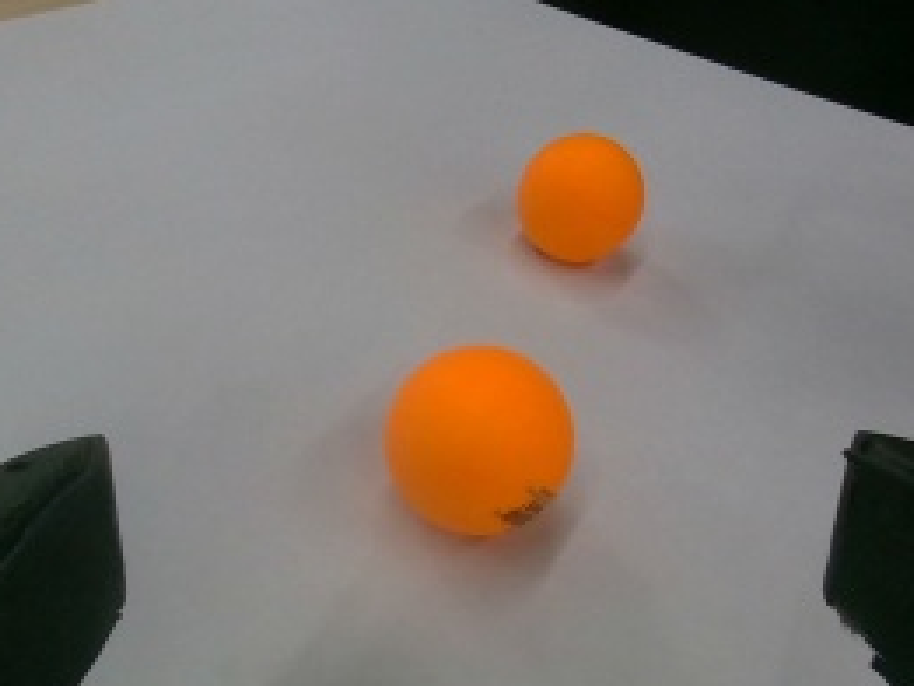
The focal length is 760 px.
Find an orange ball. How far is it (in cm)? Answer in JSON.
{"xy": [481, 442], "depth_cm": 14.5}
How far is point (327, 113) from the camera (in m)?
0.307
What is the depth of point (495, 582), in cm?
16.2
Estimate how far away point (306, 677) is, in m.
0.143
